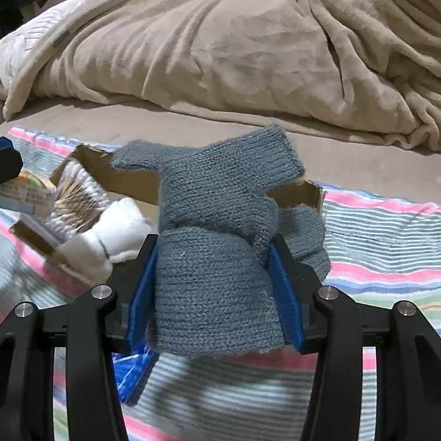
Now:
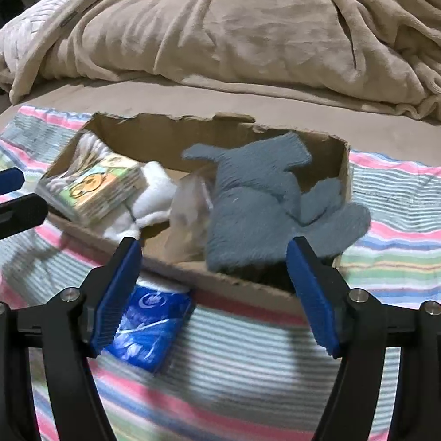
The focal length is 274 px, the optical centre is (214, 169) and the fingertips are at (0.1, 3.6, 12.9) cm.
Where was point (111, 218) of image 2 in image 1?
[87, 252]
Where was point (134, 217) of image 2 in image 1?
[108, 254]
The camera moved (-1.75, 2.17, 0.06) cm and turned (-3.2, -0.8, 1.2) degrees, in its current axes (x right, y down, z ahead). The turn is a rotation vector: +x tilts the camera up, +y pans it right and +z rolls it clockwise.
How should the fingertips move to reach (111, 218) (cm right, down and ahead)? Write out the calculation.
In image 1: (87, 252)
Lens distortion: too large to triangulate
Depth by eye ≈ 20.5 cm
Right of the camera ≈ -8.2 cm
Down from the camera ≈ 3.9 cm
Offset = (right, down, depth) − fingertips = (-8.2, 3.9, 20.5) − (0.1, 3.6, 12.9) = (-8.3, 0.3, 7.6) cm
Would the fingertips close on that exact spot? no
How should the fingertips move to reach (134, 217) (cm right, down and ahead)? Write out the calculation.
In image 1: (108, 254)
Lens distortion: too large to triangulate
Depth by eye ≈ 22.1 cm
Right of the camera ≈ -6.7 cm
Down from the camera ≈ 4.1 cm
Offset = (right, down, depth) − fingertips = (-6.7, 4.1, 22.1) − (0.1, 3.6, 12.9) = (-6.8, 0.5, 9.2) cm
Would the fingertips close on that exact spot? no
